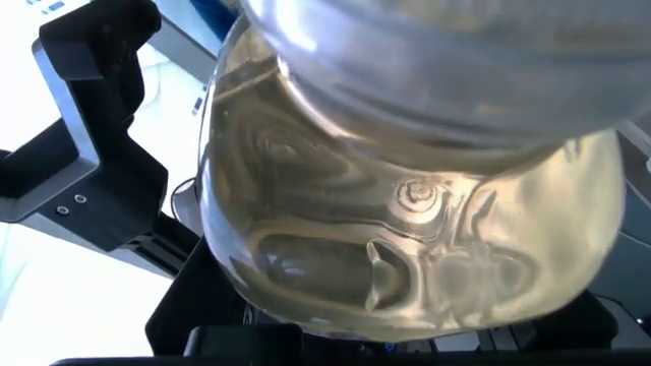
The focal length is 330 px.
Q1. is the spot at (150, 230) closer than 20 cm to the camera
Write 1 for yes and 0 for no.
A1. 0

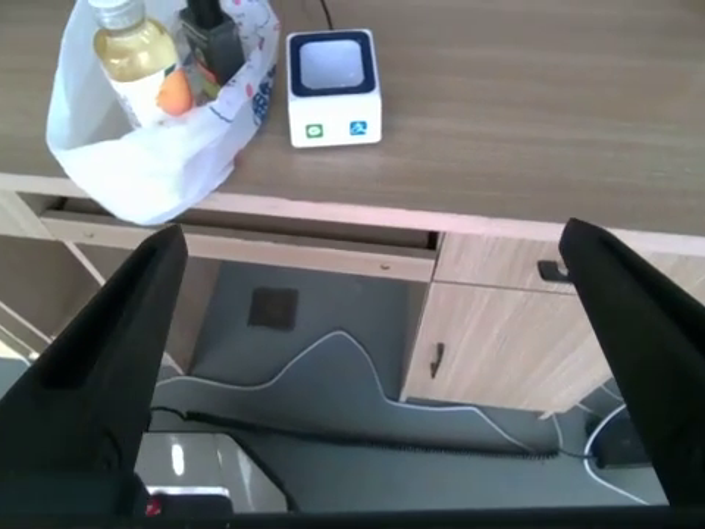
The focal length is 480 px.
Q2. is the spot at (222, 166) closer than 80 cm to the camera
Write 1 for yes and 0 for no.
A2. 1

